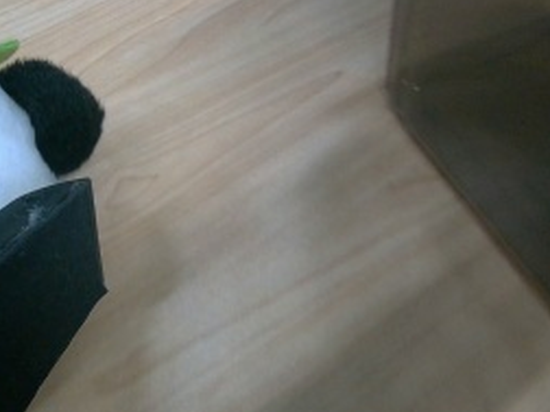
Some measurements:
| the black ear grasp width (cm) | 1.6 |
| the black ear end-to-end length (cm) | 3.0 |
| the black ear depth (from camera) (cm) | 11.5 |
